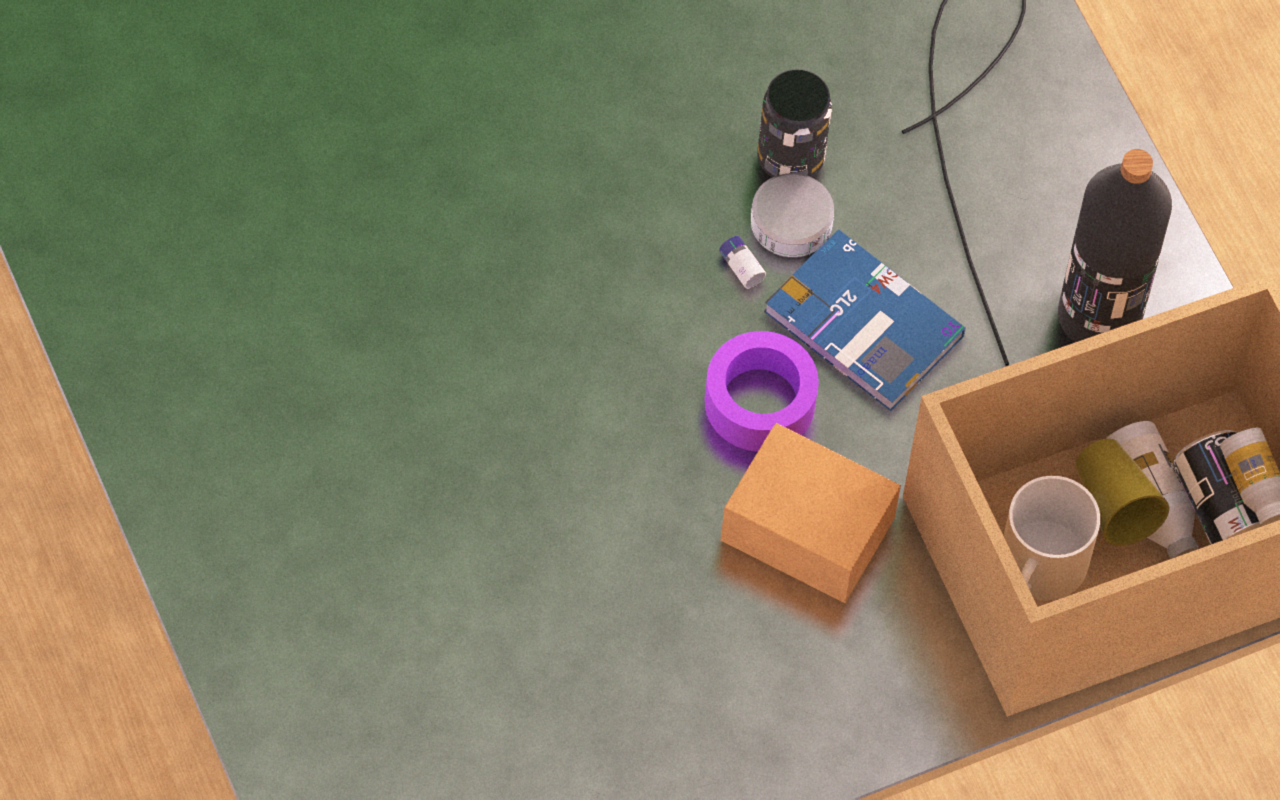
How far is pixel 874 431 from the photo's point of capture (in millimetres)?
5101

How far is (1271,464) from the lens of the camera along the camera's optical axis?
4934 mm

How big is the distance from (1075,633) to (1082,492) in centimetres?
19.0

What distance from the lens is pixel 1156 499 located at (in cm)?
498.9

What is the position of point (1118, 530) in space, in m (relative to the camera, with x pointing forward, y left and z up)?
(5.000, -0.477, -0.130)

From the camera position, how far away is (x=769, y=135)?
16.940ft

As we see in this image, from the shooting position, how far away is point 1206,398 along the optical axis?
5123mm

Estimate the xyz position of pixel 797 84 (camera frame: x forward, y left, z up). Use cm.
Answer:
(514.2, -16.1, 32.3)

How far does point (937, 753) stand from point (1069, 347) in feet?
1.379

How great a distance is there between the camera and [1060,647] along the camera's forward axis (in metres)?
4.853

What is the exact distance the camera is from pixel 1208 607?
491.8 centimetres

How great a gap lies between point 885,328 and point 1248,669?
1073 millimetres

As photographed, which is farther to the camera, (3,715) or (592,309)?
(3,715)

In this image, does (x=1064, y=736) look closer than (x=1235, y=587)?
No

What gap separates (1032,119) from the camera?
5.278 metres

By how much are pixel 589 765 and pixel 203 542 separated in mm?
453

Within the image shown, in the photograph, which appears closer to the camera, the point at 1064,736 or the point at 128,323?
the point at 128,323
